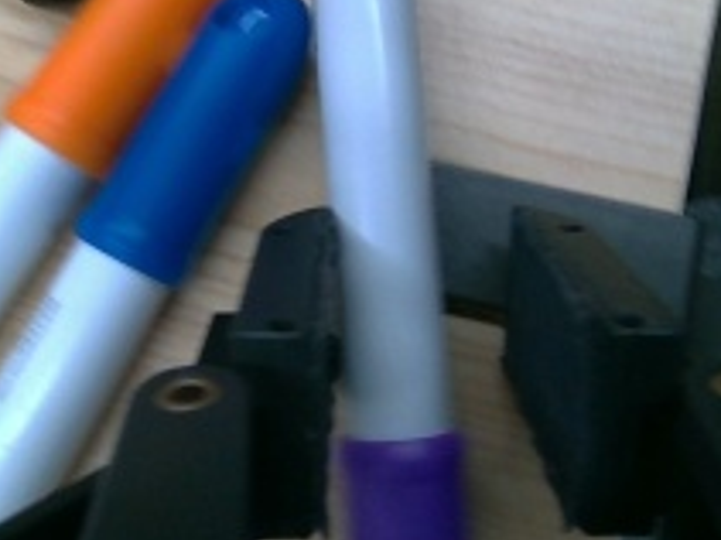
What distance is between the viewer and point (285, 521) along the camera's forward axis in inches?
2.92

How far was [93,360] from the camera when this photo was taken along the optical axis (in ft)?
0.342

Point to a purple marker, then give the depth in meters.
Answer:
[370,128], 0.090 meters

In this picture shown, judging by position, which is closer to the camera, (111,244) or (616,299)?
(616,299)

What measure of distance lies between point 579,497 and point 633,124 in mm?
67

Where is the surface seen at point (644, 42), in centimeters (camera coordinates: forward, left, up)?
(11.9, -4.6, 3.7)

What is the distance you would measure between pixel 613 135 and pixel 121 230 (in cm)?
7.7

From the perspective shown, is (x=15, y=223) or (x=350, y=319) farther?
(x=15, y=223)

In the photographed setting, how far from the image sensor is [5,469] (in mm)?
101

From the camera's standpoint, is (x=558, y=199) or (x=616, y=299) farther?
(x=558, y=199)

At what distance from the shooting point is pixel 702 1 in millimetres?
119

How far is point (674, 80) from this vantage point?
118mm

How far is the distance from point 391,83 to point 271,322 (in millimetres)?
40

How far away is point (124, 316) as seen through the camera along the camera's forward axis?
0.105 m

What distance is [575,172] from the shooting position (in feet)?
0.383

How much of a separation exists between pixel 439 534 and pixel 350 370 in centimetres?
2.5

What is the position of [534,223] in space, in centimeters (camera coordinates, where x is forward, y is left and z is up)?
(8.8, -2.1, 0.6)

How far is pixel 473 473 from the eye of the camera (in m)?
0.112
